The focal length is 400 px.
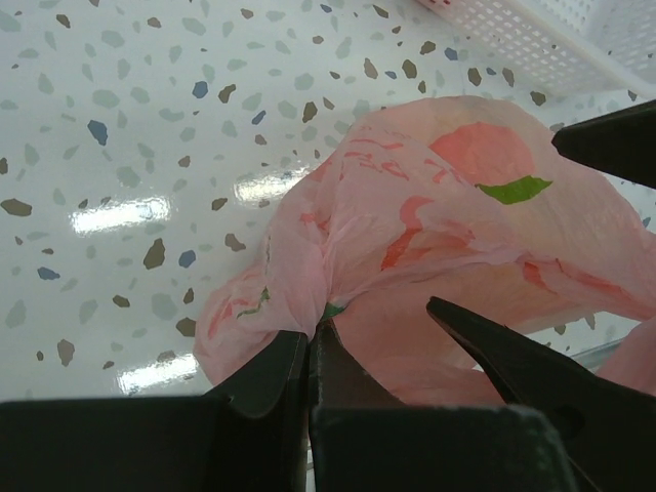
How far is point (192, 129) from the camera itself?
0.34 meters

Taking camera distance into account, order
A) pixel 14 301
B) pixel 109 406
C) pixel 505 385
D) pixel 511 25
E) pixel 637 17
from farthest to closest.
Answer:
1. pixel 637 17
2. pixel 511 25
3. pixel 14 301
4. pixel 505 385
5. pixel 109 406

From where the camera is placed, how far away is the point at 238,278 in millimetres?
342

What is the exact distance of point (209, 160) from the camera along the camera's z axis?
34.1 centimetres

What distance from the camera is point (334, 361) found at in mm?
91

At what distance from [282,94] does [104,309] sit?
235 mm

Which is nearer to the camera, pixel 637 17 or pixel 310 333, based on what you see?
pixel 310 333

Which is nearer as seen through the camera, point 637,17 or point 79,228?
point 79,228

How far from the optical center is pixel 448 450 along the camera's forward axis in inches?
1.33

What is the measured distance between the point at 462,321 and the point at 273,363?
73 millimetres

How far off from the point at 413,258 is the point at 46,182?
30.6cm

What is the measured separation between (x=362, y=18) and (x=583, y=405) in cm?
38.6

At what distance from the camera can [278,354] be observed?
3.75 inches

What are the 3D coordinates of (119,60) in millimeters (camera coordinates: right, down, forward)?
(-177, -155, 325)

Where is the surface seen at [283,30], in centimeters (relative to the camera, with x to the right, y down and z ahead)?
(-4.6, -19.8, 35.8)

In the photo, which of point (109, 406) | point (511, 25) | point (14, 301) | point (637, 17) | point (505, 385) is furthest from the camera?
point (637, 17)

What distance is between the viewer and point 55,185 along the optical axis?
0.31m

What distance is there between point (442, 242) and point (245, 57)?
11.02 inches

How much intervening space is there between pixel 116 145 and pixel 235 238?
122 mm

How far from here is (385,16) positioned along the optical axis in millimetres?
381

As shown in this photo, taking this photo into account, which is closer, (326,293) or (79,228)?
(326,293)

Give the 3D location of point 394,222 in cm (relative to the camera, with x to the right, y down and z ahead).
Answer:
(2.1, -0.9, 14.3)

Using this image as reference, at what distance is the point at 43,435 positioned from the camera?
3.4cm
